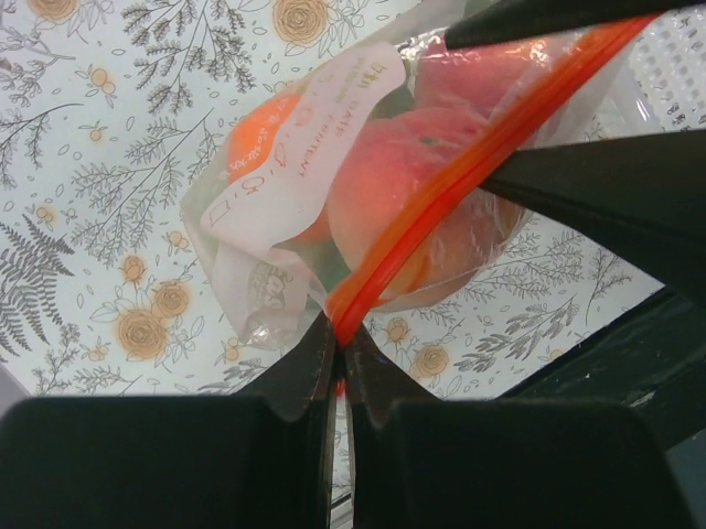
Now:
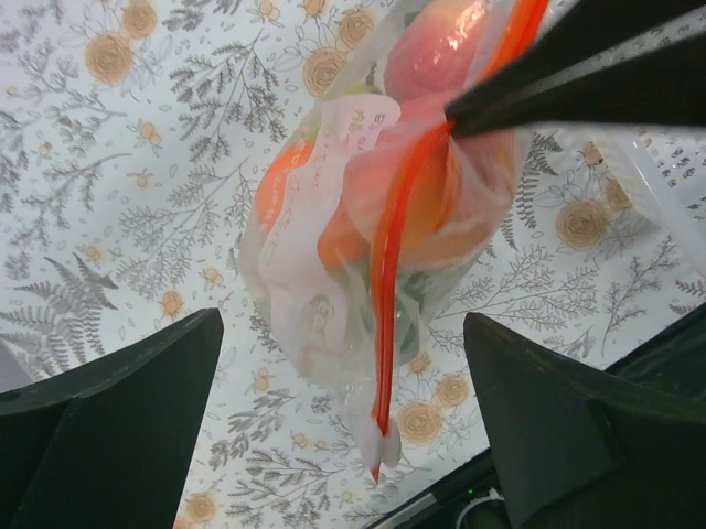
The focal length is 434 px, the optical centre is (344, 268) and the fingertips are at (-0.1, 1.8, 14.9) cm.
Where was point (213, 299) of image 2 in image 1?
[178, 264]
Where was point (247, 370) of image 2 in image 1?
[216, 340]
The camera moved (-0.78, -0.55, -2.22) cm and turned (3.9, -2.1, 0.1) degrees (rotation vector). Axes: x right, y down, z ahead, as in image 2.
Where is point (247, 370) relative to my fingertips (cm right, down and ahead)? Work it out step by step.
In image 1: (216, 340)
Lens distortion: small
With the camera's turn undone = (216, 340) rotated by (-3.9, 2.1, -0.1) degrees = (232, 370)
Shift in x = 232 − 247 = -15 px
Pixels from centre = 232 − 344 = -112 px
Depth = (focal length × move right − pixels from centre × move ahead) / shift = (434 × (-0.78) − (-112) × (-2.22)) / (-15) = (-338.52 − 248.64) / (-15) = -587.16 / (-15) = 39.1 cm
Right of the camera = (x − centre x) × depth / focal length = (247 − 344) × 39.1 / 434 = -8.7 cm
Down from the camera = (y − centre y) × depth / focal length = (370 − 268) × 39.1 / 434 = 9.2 cm
Offset = (right, down, depth) − fingertips = (-8.7, 9.2, 39.1) − (-0.1, 1.8, 14.9) = (-8.6, 7.4, 24.2) cm
Would closing now pinch that exact spot? no
